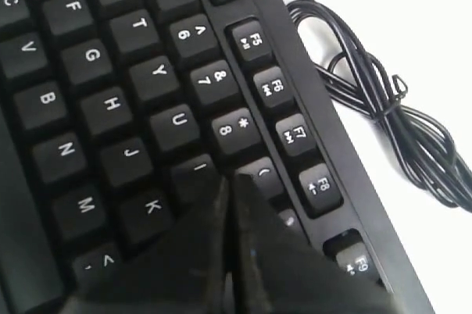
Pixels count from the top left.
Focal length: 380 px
Is the separation between the keyboard at 93,91 and the tool tip below 14 cm? Return a boolean. Answer: true
